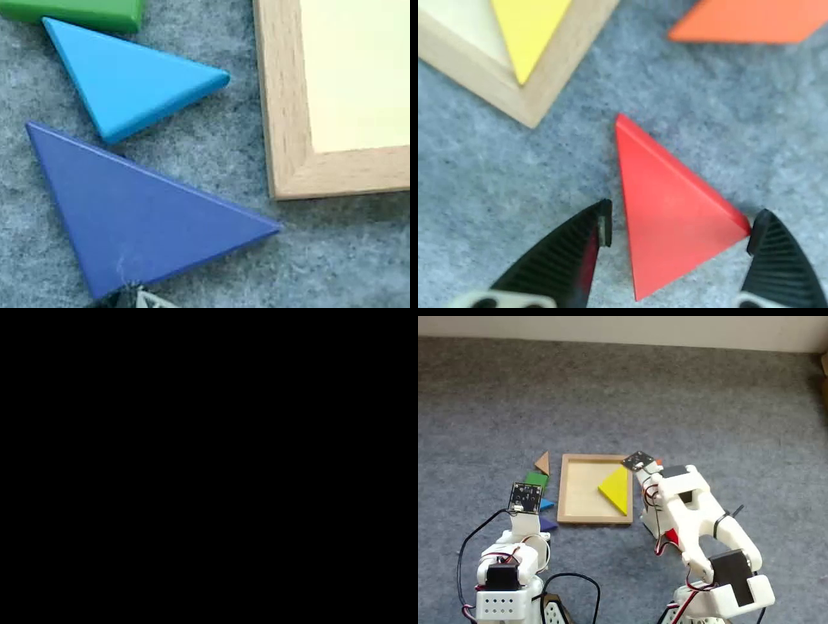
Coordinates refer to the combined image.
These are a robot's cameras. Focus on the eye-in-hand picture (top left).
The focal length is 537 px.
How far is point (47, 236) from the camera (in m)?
0.13
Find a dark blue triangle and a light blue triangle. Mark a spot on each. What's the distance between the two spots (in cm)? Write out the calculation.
Dark blue triangle: pixel (142, 216), depth ≈ 12.4 cm
Light blue triangle: pixel (129, 85), depth ≈ 12.7 cm
Gap in the image plane ≈ 3.1 cm
Depth gap = 12.7 - 12.4 = 0.3 cm
Total distance = √(gap in the image plane² + depth gap²) = √(3.1² + 0.3²) = 3.1 cm
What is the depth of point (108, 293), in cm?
12.4
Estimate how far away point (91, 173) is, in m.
0.12
